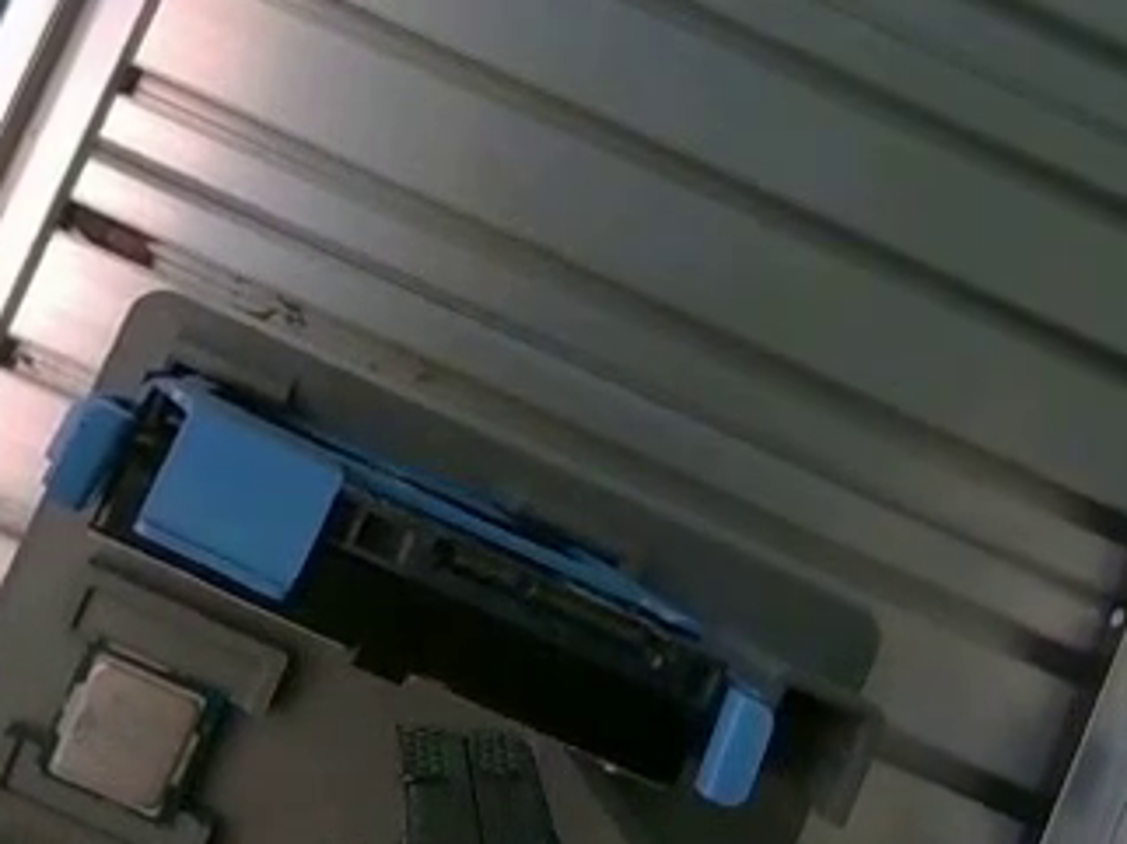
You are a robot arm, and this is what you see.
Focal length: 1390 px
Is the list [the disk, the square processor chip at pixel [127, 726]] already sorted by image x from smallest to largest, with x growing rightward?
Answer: No.
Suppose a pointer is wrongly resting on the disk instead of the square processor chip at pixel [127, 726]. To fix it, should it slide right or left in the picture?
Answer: Left.
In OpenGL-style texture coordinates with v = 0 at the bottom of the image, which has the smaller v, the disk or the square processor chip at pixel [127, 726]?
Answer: The square processor chip.
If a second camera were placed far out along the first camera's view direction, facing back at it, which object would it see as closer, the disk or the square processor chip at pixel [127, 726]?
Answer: The square processor chip.
